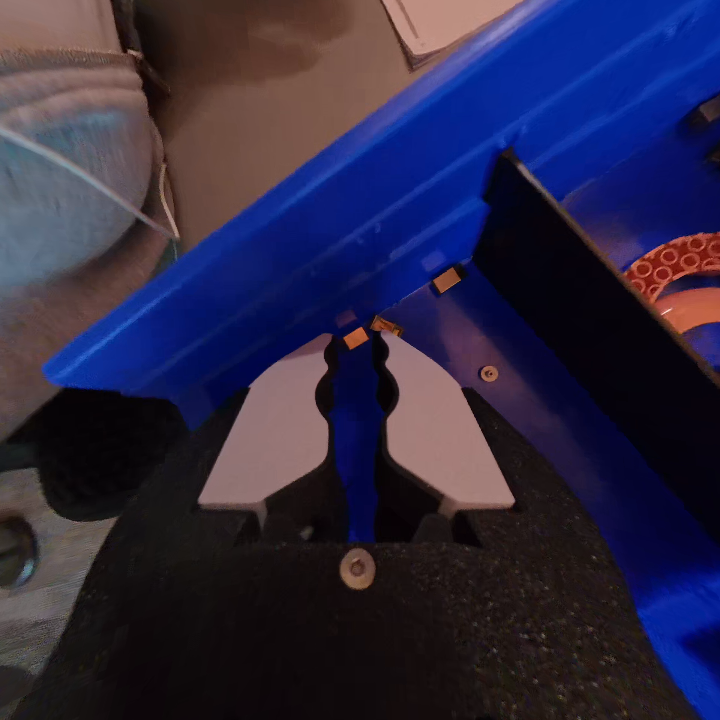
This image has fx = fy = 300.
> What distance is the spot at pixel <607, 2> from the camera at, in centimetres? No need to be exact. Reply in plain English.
The distance from the camera to the spot at pixel <607, 2> is 6cm.
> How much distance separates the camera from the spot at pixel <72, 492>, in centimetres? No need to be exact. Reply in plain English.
The distance between the lens and the spot at pixel <72, 492> is 23cm.
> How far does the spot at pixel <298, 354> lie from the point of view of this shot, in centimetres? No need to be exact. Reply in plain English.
The depth of the spot at pixel <298, 354> is 11cm.
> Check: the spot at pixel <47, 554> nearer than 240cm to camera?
yes
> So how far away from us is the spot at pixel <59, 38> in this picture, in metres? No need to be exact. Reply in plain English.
Relative to the camera, the spot at pixel <59, 38> sits at a depth of 0.12m.
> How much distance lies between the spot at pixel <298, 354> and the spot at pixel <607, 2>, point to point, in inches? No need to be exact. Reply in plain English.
distance from the spot at pixel <298, 354> to the spot at pixel <607, 2> is roughly 4in
